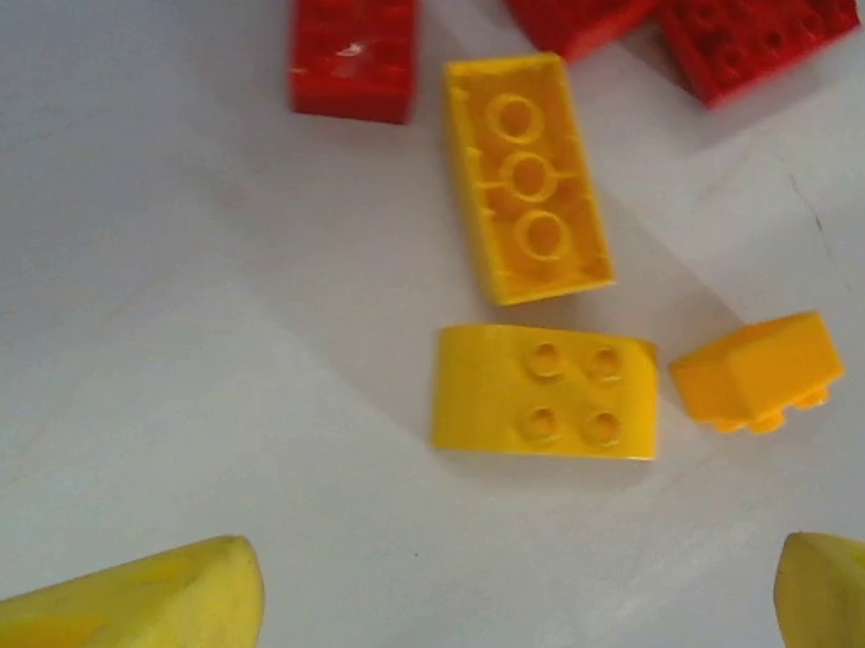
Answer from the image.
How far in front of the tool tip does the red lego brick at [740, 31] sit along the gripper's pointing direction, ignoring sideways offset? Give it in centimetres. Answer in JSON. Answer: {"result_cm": 14.7}
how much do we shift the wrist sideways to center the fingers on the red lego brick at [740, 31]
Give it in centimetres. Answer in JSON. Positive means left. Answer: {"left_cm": -6.7}
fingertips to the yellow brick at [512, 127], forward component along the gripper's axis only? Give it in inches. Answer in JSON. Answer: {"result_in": 4.4}
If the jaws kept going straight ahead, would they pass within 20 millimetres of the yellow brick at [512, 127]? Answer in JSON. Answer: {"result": false}
